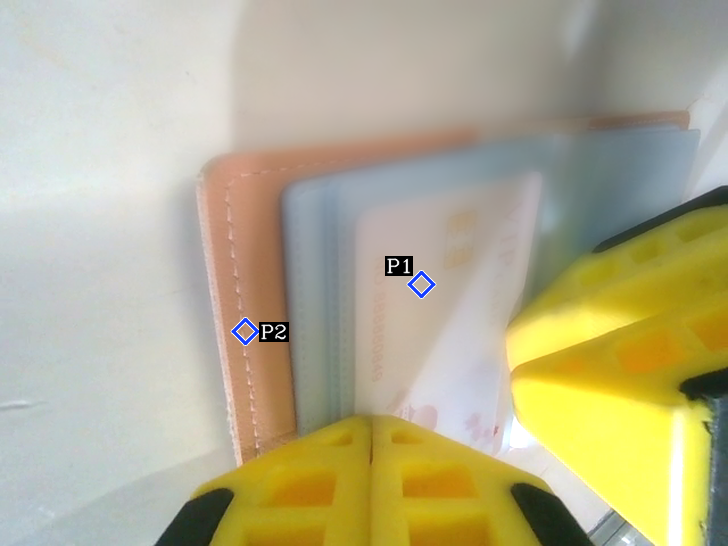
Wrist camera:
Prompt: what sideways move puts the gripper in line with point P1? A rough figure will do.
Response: Right: 10 millimetres

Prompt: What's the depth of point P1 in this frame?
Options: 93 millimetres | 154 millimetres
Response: 93 millimetres

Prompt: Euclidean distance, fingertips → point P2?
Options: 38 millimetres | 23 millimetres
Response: 38 millimetres

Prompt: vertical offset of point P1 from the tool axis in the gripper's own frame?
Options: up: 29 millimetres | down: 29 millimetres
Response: up: 29 millimetres

